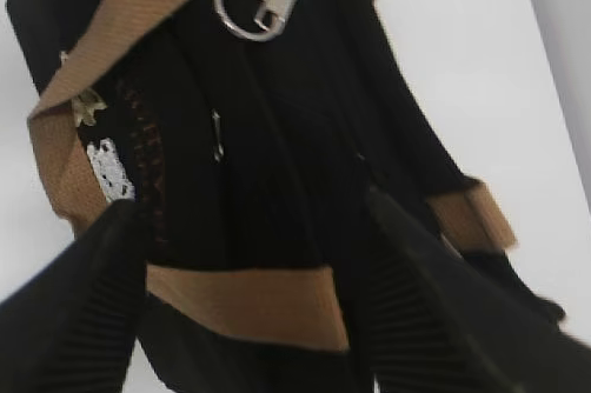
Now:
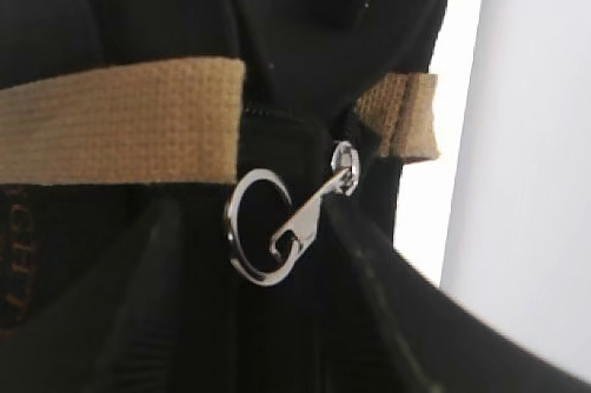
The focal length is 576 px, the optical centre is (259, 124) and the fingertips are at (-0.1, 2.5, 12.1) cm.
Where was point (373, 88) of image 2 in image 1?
out of view
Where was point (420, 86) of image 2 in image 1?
out of view
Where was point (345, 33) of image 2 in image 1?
out of view
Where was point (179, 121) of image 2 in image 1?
out of view
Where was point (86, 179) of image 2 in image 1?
[142, 33]
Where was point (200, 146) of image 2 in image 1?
out of view
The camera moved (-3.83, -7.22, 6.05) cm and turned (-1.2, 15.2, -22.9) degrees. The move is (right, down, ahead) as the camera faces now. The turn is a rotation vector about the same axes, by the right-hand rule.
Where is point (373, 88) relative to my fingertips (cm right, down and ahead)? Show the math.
In image 1: out of view, so can't triangulate
Depth by eye ≈ 16.5 cm
Right of the camera = (x - centre x) * depth / focal length = (373 - 259) * 16.5 / 576 = 3.3 cm
Down from the camera = (y - centre y) * depth / focal length = (88 - 124) * 16.5 / 576 = -1.0 cm
From the fingertips = (right, down, depth) - fingertips = (3.3, -1.0, 16.5) - (-0.1, 2.5, 12.1) = (3.4, -3.5, 4.4) cm
If I closed now, would that point be between the fingertips? no
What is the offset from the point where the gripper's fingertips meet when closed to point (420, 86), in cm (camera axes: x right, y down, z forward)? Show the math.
In image 1: out of view, so can't triangulate
Depth by eye ≈ 16.0 cm
Right of the camera = (x - centre x) * depth / focal length = (420 - 259) * 16.0 / 576 = 4.5 cm
Down from the camera = (y - centre y) * depth / focal length = (86 - 124) * 16.0 / 576 = -1.1 cm
From the fingertips = (right, down, depth) - fingertips = (4.5, -1.1, 16.0) - (-0.1, 2.5, 12.1) = (4.6, -3.6, 3.9) cm
If I closed now, would that point be between the fingertips? no
